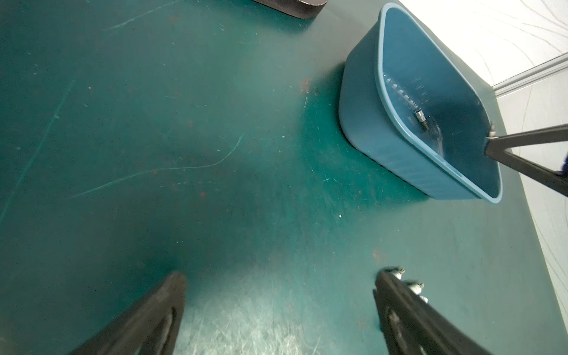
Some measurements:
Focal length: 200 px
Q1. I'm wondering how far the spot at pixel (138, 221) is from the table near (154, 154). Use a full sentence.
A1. The estimated distance from the spot at pixel (138, 221) to the table near (154, 154) is 1.6 inches.

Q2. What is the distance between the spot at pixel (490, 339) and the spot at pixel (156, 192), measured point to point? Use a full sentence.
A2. Measured point to point, the spot at pixel (490, 339) and the spot at pixel (156, 192) are 17.8 inches apart.

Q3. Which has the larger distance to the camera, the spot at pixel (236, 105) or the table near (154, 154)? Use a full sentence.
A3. Between the spot at pixel (236, 105) and the table near (154, 154), the one lying at greater depth is the spot at pixel (236, 105).

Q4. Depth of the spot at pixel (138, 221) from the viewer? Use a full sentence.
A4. Along the camera's viewing axis, the spot at pixel (138, 221) is 4.6 inches out.

